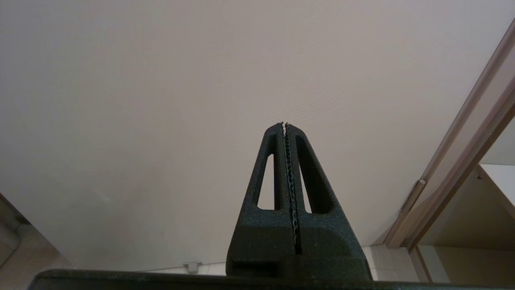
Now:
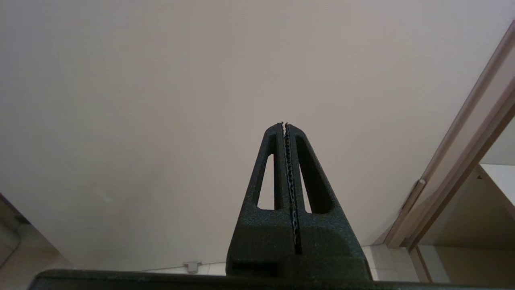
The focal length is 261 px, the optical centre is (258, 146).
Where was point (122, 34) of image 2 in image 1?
[121, 35]
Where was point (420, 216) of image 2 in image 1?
[420, 216]
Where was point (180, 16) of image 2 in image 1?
[179, 17]
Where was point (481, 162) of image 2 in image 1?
[481, 163]
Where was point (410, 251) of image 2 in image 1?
[410, 251]
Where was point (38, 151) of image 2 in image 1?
[38, 152]
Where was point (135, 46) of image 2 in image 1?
[134, 46]
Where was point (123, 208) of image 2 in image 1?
[123, 208]
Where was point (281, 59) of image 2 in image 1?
[280, 59]
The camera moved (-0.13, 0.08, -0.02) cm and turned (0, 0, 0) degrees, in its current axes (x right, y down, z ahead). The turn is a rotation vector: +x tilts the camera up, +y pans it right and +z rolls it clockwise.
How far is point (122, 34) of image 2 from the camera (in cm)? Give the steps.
Same point in image 1: (121, 35)
Lens distortion: small
With the camera's turn undone = (121, 35) rotated by (0, 0, 0) degrees = (121, 35)
Shift in x = 121 - 122 = -1 px, too small to triangulate
Depth by eye ~ 33.8 cm
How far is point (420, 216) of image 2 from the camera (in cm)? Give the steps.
Same point in image 1: (420, 216)
Lens distortion: small
With the camera's turn undone = (420, 216) rotated by (0, 0, 0) degrees = (420, 216)
Shift in x = 420 - 420 = 0 px, too small to triangulate
Depth by eye ~ 69.1 cm
